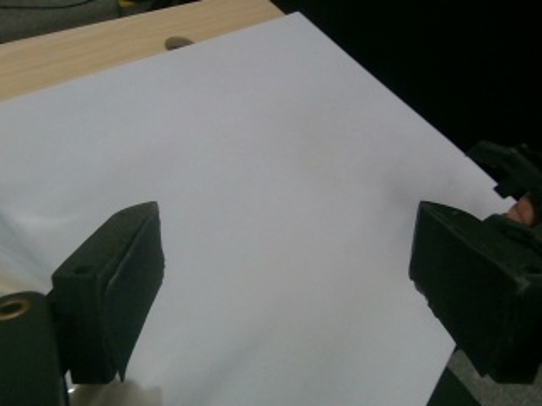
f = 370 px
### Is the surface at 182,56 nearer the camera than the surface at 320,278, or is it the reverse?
Comparing the surface at 182,56 with the surface at 320,278, the nearer to the camera is the surface at 320,278.

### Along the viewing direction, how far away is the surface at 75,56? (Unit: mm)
The camera is separated from the surface at 75,56 by 445mm.

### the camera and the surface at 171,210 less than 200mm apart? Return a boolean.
false

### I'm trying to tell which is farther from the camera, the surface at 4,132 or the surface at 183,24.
Comparing the surface at 4,132 with the surface at 183,24, the object at greater depth is the surface at 183,24.

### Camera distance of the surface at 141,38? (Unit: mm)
The z-distance from the camera to the surface at 141,38 is 507mm.

